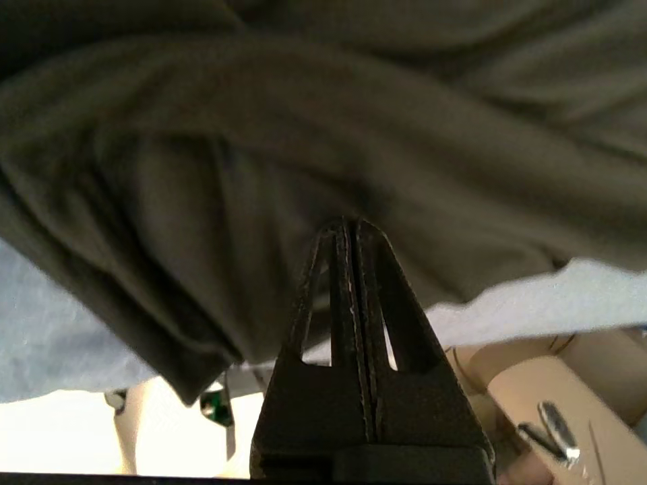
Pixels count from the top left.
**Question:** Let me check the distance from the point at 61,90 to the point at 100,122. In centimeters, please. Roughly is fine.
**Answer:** 1 centimeter.

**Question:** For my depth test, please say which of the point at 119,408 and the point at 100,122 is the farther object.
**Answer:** The point at 119,408.

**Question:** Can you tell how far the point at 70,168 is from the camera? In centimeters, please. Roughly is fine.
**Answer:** 10 centimeters.

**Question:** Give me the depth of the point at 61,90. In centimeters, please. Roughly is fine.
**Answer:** 9 centimeters.

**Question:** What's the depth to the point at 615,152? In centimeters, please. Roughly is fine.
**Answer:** 16 centimeters.

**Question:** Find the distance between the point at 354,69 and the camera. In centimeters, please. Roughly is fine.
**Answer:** 11 centimeters.

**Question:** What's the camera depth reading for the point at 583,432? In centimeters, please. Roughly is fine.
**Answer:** 110 centimeters.

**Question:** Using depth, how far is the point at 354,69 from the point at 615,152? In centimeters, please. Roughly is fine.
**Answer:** 11 centimeters.

